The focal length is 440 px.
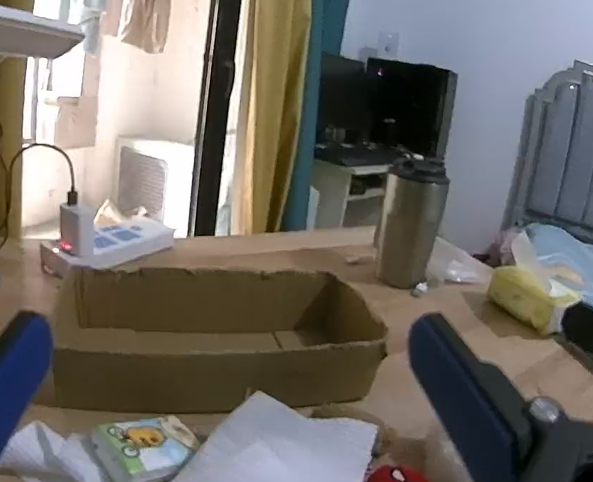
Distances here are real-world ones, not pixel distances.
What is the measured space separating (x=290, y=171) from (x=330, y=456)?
1.098 m

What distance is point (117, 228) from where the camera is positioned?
573 mm

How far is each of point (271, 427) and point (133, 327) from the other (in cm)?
20.4

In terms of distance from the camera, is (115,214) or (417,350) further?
(115,214)

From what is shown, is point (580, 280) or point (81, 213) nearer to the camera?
point (81, 213)

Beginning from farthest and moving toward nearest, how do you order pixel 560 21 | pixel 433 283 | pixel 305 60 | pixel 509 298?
pixel 560 21, pixel 305 60, pixel 433 283, pixel 509 298

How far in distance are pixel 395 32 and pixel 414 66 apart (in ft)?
0.952

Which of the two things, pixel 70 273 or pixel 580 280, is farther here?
pixel 580 280

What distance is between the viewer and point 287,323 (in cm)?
44.3

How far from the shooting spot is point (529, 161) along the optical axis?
6.621ft

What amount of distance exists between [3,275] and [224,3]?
1.162 meters

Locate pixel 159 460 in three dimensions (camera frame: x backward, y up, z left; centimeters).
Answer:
(-22.9, -13.5, 7.6)

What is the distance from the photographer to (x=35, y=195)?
2.203 meters

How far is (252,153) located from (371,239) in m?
0.518

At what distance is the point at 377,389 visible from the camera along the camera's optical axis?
38.2cm

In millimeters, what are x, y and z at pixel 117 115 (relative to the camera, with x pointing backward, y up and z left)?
(-2377, 752, 1070)

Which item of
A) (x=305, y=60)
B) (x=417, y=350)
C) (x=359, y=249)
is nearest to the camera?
(x=417, y=350)

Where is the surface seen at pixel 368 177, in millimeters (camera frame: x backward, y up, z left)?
(-1706, 247, -288)

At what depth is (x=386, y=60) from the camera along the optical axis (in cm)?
198.5

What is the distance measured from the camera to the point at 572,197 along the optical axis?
195.9 centimetres

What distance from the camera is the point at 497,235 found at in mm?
2216

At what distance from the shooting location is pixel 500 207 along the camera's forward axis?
2183 millimetres

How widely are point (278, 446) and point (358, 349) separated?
114mm
